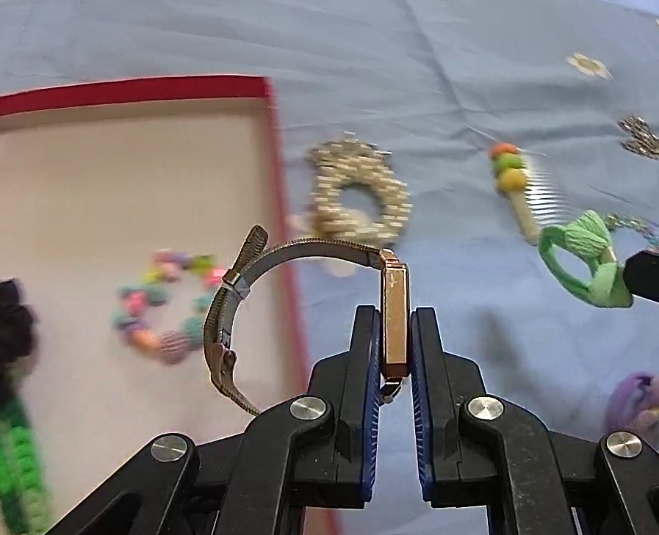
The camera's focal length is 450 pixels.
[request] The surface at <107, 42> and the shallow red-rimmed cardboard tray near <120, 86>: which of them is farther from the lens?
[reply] surface at <107, 42>
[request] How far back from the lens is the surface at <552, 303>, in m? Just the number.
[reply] 0.245
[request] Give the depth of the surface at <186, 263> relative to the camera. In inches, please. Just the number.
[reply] 9.1
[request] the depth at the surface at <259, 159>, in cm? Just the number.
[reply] 27.0
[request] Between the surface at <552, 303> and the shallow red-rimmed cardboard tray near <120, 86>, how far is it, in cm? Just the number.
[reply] 30.4
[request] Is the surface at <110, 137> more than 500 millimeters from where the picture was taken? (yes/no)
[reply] No
